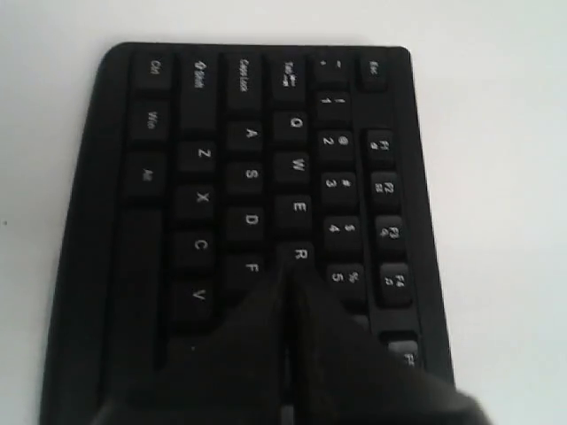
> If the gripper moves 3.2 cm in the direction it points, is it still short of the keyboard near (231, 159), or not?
yes
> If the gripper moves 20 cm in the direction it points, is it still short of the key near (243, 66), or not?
no
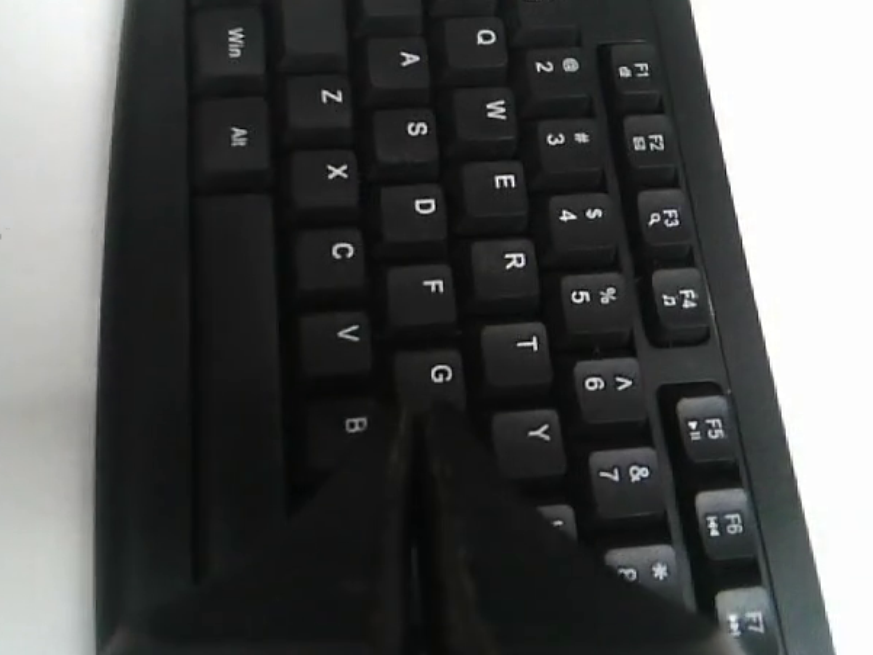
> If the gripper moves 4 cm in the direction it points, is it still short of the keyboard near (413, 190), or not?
yes
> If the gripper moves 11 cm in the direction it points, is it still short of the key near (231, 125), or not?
no
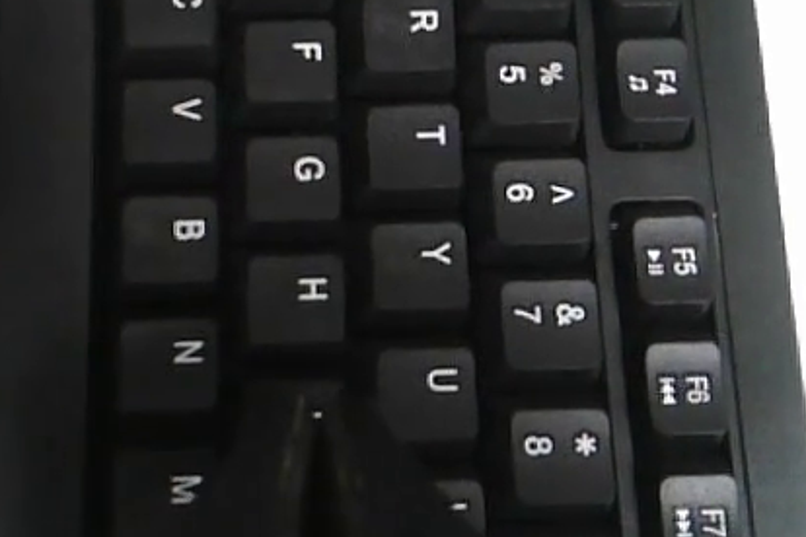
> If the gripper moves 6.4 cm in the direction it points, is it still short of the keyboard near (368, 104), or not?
no
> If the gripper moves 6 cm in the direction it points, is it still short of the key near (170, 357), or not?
no
